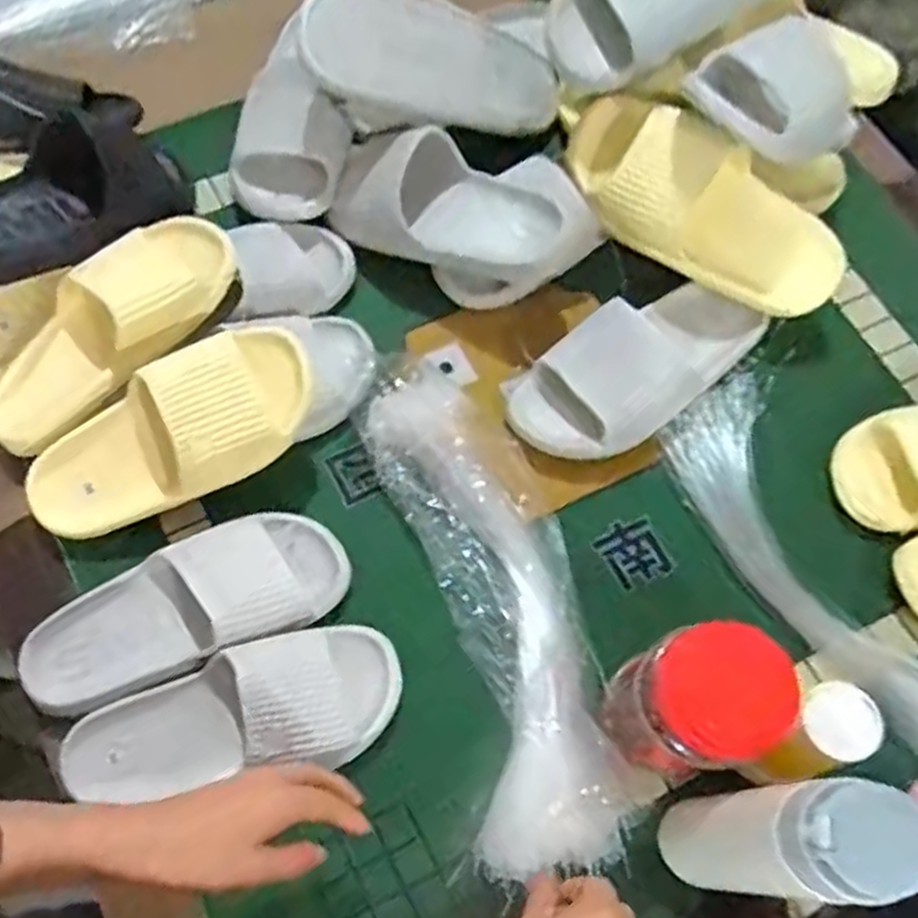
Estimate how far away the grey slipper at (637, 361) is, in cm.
72.3
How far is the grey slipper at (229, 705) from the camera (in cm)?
61.5
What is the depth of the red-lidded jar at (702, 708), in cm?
56.3
